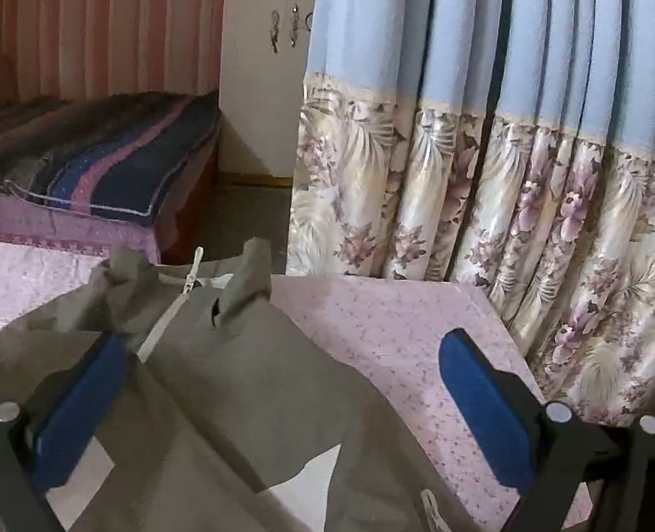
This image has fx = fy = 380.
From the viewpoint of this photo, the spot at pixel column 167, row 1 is 2.28 meters away.
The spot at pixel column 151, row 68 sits 2.57 meters from the camera.
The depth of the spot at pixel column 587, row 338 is 0.51 meters.
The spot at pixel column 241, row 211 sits 2.23 meters from the camera.
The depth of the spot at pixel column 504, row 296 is 0.54 meters.
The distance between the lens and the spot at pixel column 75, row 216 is 1.14 meters.
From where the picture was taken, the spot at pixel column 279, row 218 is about 2.23 meters away.
